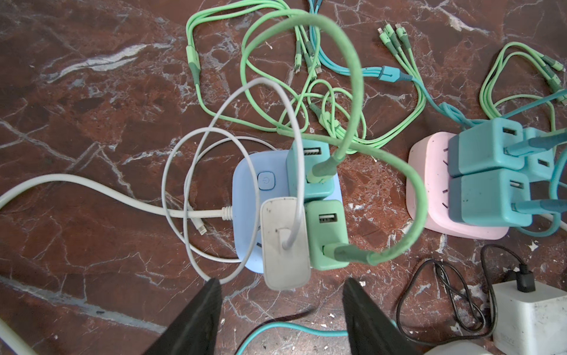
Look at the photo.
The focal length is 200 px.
[request] To grab the blue socket at pixel <246, 196>, do I steer left or right?
[reply] left
[request] How much further along its pointing direction must the tool tip go to reach the level of the white plug at pixel <286, 243> in centimetres?
[reply] 2.1 centimeters
[request] pointing at the white plug at pixel <286, 243>: required horizontal and vertical move
Answer in centimetres.
[reply] right by 0.3 centimeters, up by 0.8 centimeters
[request] gripper to the green plugs at pixel <328, 233> move?? left right up down fwd back
Answer in centimetres.
[reply] right by 3.0 centimeters, up by 0.1 centimeters, forward by 3.6 centimeters
[request] In the tool frame, what's the up-or-down component of the offset to the blue socket at pixel <246, 196> from the tool axis in centimetres?
[reply] up by 0.7 centimeters
